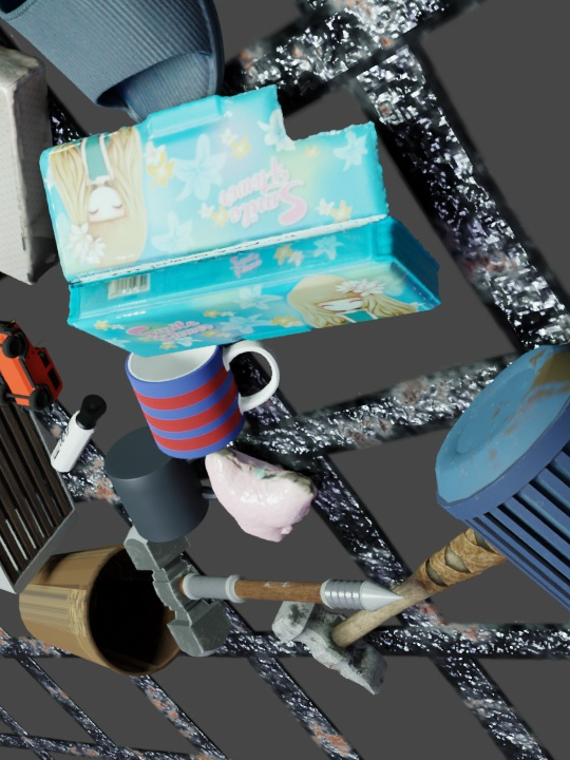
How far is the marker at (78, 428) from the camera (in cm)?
91.4
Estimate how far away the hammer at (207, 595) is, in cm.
85.0
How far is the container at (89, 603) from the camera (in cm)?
102.7
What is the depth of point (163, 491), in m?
0.820
